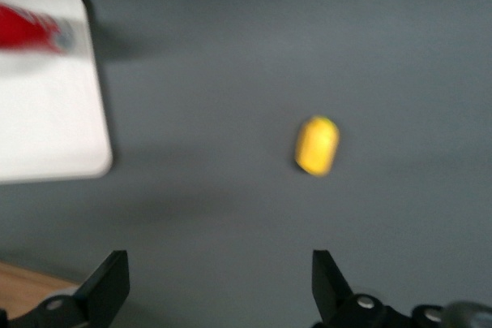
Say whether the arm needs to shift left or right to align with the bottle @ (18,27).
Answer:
Left
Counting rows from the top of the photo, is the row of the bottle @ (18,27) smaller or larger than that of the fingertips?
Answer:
Smaller
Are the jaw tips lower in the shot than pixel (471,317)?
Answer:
No
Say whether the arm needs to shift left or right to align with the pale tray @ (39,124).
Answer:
Left
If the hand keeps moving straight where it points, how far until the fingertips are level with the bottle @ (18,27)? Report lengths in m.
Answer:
0.197 m
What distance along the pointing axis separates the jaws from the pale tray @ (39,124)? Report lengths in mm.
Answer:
312 mm
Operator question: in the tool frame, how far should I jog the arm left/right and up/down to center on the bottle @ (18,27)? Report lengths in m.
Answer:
0.225 m to the left, 0.160 m up
